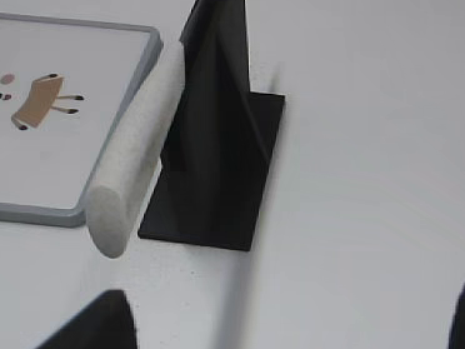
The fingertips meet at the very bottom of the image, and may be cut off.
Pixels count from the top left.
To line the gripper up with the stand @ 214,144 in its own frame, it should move 1.9 inches to the left and 2.1 inches down.
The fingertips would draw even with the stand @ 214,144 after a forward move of 11.1 inches.
